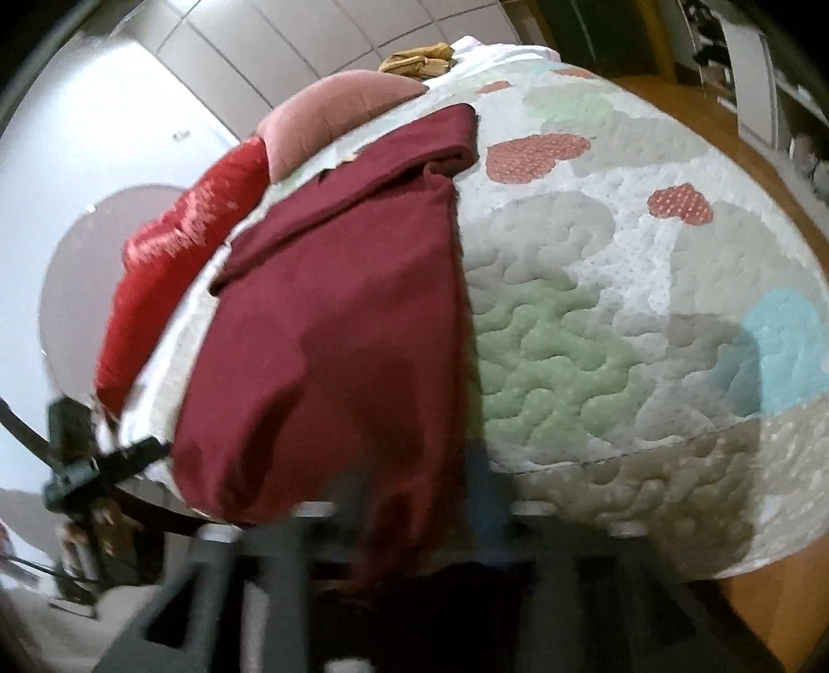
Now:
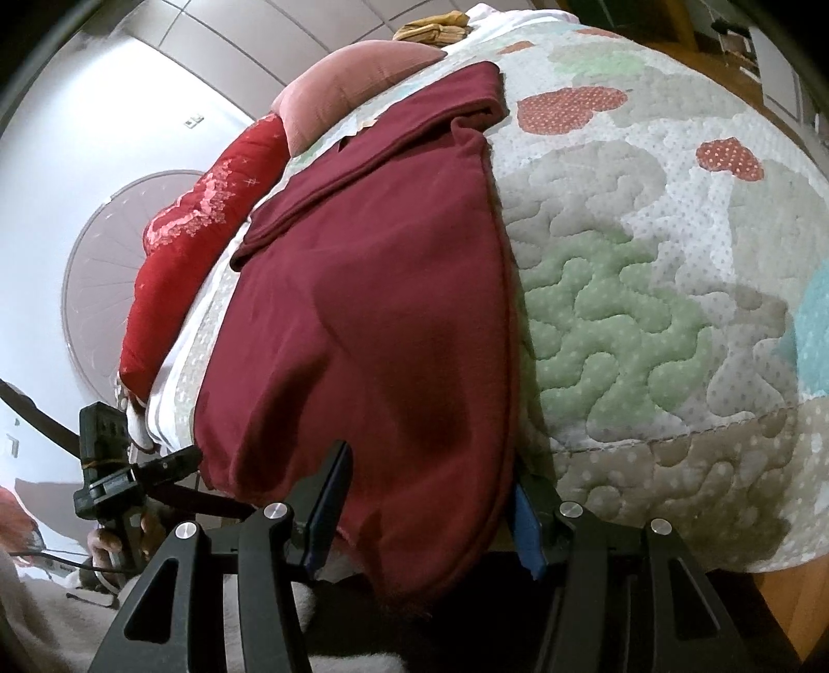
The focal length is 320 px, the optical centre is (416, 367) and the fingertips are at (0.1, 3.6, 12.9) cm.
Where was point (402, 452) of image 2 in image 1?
[368, 475]
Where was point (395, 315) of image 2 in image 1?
[363, 353]
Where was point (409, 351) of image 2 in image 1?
[376, 389]
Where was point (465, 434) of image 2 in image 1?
[420, 458]
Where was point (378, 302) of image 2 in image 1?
[348, 340]
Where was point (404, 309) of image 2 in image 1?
[373, 352]
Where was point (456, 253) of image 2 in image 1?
[418, 299]
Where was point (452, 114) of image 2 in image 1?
[426, 158]
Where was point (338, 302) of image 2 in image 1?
[311, 337]
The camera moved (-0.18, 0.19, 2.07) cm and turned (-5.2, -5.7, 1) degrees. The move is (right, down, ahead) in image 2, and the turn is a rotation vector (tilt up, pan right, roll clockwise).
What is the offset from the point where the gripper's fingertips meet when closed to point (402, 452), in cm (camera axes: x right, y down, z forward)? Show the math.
Match in image 1: (368, 475)
Lens distortion: too large to triangulate
Estimated depth ~ 13.0 cm
Right of the camera = (x - centre x) * depth / focal length = (402 - 416) * 13.0 / 320 = -0.6 cm
Down from the camera = (y - centre y) * depth / focal length = (452 - 367) * 13.0 / 320 = 3.5 cm
Offset = (right, down, depth) - fingertips = (-0.6, 3.5, 13.0) - (0.1, 3.6, 12.9) = (-0.7, -0.1, 0.1) cm
Would closing now pinch that exact spot? yes
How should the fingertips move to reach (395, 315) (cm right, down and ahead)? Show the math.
Match in image 1: (363, 353)
Lens distortion: too large to triangulate
Estimated depth ~ 13.6 cm
Right of the camera = (x - centre x) * depth / focal length = (395 - 416) * 13.6 / 320 = -0.9 cm
Down from the camera = (y - centre y) * depth / focal length = (315 - 367) * 13.6 / 320 = -2.2 cm
Offset = (right, down, depth) - fingertips = (-0.9, -2.2, 13.6) - (0.1, 3.6, 12.9) = (-1.0, -5.8, 0.7) cm
Would closing now pinch that exact spot? no
